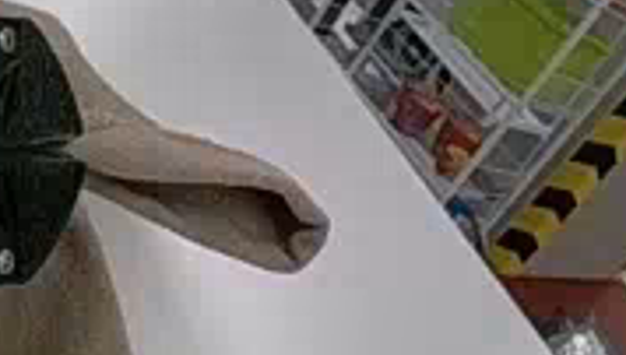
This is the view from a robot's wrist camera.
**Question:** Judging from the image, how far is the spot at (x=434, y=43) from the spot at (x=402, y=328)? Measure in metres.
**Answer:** roughly 1.99 metres

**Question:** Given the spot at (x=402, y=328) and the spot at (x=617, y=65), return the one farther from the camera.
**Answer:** the spot at (x=617, y=65)

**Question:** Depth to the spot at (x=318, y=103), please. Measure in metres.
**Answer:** roughly 0.70 metres

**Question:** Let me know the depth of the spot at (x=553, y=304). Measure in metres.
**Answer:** roughly 2.66 metres

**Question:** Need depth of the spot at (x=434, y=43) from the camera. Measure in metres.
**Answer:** roughly 2.39 metres

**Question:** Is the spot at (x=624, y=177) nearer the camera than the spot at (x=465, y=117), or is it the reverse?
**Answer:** the spot at (x=465, y=117)

